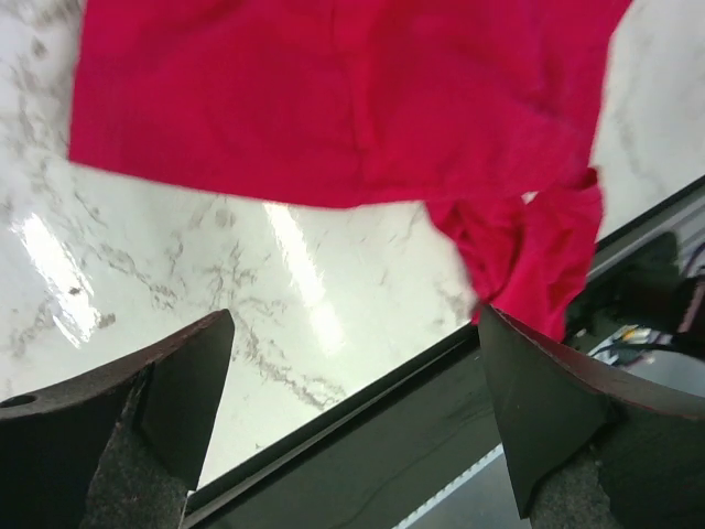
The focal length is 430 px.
lens-to-point (665, 68) distance = 44.6 cm.
estimated depth of point (68, 300) = 24.6 cm.
estimated depth of point (625, 241) = 46.9 cm.
